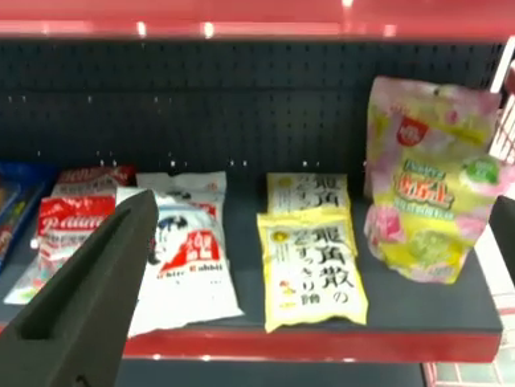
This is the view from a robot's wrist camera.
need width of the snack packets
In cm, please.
10.1 centimetres

